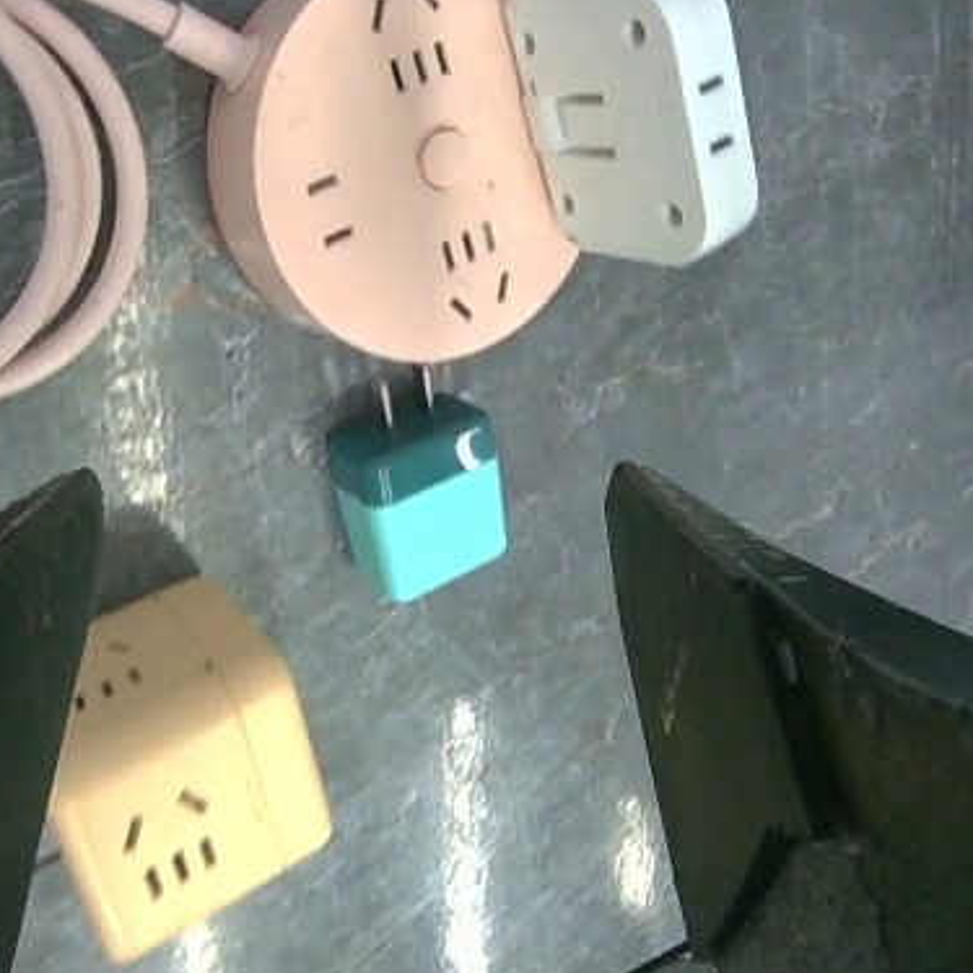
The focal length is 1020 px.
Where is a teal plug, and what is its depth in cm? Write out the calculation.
Pixel: (416, 496)
Endpoints: (380, 406), (463, 573)
Size in the image = sqrt((463 - 380)**2 + (573 - 406)**2) = 186 px
True size ~ 5.1 cm
Distance = focal length * true size / size in the image = 1020 * 5.1 / 186 = 28.0 cm
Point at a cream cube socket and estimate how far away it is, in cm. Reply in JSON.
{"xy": [182, 797], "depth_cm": 21.6}
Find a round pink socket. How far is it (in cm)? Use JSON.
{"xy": [398, 172], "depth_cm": 24.0}
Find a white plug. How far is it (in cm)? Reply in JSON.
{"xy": [634, 107], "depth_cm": 21.5}
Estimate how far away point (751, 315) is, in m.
0.35
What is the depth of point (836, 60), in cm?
34.7
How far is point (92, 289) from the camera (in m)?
0.24
